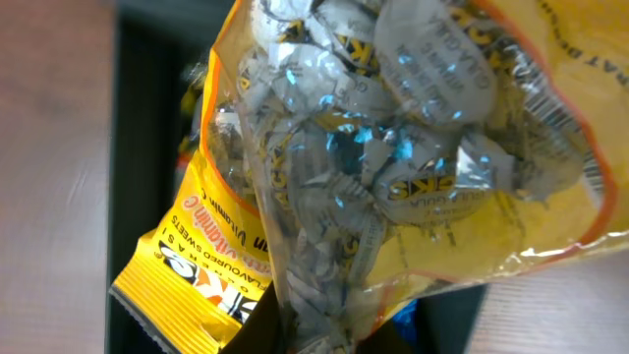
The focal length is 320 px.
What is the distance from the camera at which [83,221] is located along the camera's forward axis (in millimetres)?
213

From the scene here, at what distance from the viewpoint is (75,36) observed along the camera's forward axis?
0.185m

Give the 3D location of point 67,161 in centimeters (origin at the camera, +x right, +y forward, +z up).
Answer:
(-16.0, 20.2, 1.0)

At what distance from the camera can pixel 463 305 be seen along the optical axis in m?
0.189

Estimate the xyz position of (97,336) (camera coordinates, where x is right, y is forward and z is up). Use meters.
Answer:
(-0.165, 0.237, -0.119)

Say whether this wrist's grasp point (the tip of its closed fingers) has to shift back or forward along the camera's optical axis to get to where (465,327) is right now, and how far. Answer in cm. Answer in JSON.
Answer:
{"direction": "forward", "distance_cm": 9.0}

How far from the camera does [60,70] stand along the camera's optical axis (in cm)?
18.8

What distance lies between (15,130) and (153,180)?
0.099 meters

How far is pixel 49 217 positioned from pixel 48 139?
0.174 ft

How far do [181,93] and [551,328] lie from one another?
371 mm

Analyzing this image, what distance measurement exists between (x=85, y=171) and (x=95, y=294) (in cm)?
9.1

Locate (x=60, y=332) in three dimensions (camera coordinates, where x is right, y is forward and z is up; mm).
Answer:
(-189, 232, -114)

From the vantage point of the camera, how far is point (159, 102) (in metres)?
0.179

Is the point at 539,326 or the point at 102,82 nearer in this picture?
the point at 102,82

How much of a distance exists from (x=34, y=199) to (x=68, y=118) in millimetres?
59

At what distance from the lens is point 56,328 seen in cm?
23.1

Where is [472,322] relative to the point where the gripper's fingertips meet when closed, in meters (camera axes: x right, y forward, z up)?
(0.089, 0.085, -0.048)

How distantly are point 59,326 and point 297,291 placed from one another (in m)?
0.256

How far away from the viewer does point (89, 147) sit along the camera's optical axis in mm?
202

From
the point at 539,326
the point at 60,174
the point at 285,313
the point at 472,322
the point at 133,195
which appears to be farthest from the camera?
the point at 539,326

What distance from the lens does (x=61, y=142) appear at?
19.9cm

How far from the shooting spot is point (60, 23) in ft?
0.598

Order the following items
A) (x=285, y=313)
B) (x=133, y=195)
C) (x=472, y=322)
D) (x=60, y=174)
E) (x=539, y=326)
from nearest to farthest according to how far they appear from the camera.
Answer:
1. (x=285, y=313)
2. (x=133, y=195)
3. (x=472, y=322)
4. (x=60, y=174)
5. (x=539, y=326)

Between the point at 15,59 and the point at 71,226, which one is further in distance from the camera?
the point at 71,226

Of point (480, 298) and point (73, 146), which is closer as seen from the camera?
point (480, 298)

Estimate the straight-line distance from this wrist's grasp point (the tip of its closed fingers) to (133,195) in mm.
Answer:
112

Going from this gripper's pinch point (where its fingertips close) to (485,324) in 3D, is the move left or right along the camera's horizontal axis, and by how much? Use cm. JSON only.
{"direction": "right", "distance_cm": 15.1}
